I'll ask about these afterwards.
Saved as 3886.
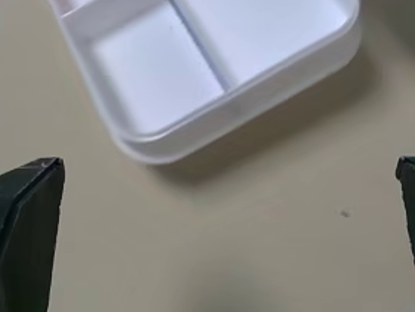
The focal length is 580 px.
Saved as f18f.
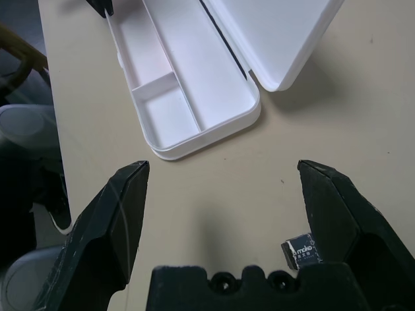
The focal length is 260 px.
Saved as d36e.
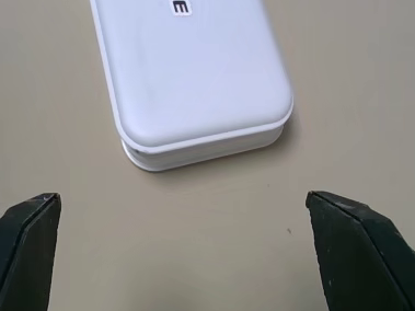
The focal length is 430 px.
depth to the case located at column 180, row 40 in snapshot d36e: 22 centimeters
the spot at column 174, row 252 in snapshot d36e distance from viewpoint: 21 centimeters
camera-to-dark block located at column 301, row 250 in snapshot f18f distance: 14 centimeters
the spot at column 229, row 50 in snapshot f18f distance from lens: 21 centimeters
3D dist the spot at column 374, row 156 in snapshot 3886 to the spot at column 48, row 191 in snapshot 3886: 11 centimeters
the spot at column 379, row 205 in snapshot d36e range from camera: 23 centimeters
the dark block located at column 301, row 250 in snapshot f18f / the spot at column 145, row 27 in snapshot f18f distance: 23 centimeters
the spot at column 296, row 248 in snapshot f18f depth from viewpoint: 15 centimeters
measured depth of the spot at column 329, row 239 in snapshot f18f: 9 centimeters
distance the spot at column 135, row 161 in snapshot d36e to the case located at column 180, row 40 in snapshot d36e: 6 centimeters
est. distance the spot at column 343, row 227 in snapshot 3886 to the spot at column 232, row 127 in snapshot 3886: 5 centimeters
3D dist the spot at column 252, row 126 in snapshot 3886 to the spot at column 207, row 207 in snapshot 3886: 3 centimeters
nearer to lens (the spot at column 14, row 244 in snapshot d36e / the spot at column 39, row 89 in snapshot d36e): the spot at column 14, row 244 in snapshot d36e
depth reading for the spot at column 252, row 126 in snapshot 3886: 19 centimeters
